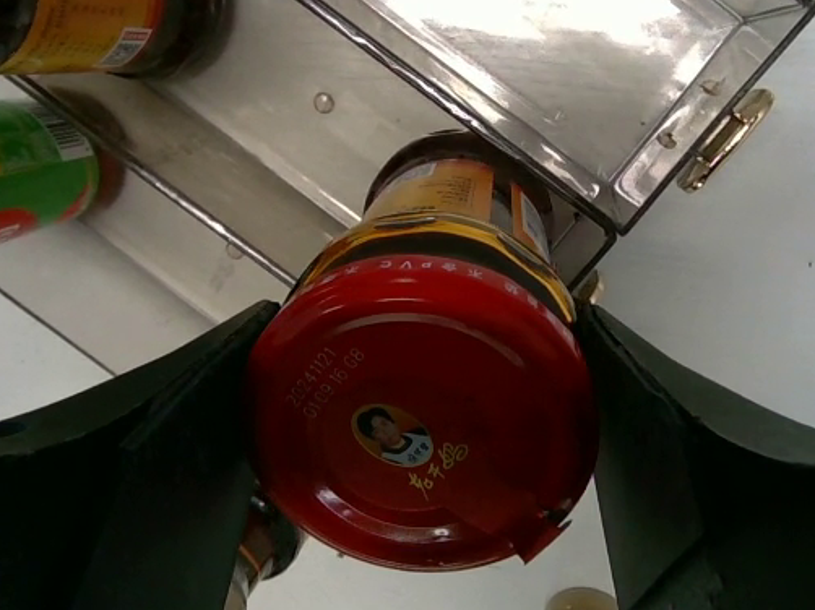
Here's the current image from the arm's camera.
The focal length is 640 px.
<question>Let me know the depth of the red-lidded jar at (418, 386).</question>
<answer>About 10.9 centimeters</answer>
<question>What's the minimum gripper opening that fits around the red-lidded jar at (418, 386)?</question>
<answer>About 5.7 centimeters</answer>
